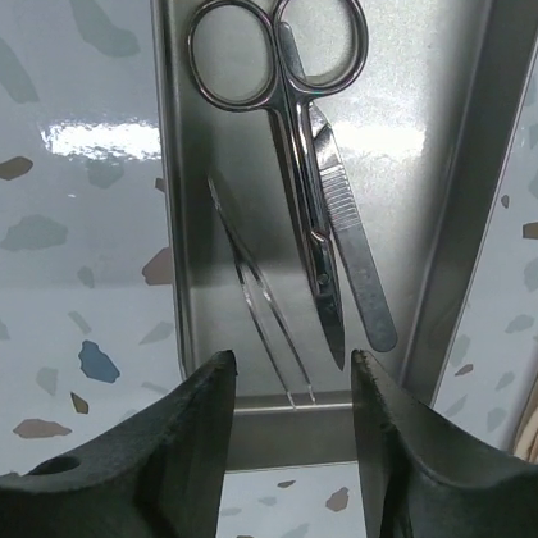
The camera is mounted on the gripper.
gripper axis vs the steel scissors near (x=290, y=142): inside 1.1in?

no

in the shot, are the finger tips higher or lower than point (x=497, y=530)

higher

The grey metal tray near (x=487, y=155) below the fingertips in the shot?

no

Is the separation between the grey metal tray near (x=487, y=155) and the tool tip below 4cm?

no

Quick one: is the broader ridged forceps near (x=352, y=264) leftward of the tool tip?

no

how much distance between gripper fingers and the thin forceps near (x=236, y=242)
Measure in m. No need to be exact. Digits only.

0.04

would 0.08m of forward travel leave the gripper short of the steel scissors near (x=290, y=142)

no

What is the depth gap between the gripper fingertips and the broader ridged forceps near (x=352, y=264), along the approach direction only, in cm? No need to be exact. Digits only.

4

